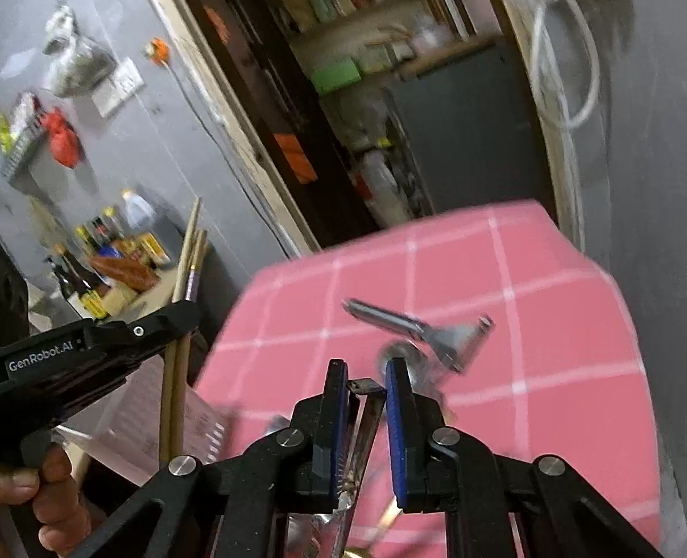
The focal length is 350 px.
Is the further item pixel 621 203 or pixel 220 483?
pixel 621 203

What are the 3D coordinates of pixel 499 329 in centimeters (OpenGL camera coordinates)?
(13.3, -4.4, -27.8)

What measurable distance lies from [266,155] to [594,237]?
909mm

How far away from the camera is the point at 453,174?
111.1 cm

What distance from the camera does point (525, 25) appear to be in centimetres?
51.9

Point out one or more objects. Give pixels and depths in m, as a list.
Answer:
- steel peeler (427, 332): 0.316 m

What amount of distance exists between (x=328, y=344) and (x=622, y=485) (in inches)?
12.30

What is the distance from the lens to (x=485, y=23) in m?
1.126

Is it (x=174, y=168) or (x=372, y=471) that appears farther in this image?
(x=174, y=168)

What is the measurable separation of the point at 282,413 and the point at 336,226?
4.469 feet

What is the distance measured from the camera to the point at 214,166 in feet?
2.611

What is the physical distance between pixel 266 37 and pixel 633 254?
1635 millimetres

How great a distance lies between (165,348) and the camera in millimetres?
178

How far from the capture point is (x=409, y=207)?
1779mm

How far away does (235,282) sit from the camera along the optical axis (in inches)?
39.45

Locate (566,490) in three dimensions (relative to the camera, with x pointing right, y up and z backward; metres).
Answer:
(0.043, -0.042, -0.049)

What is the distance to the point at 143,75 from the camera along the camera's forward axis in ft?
2.122

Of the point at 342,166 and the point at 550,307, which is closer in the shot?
the point at 550,307
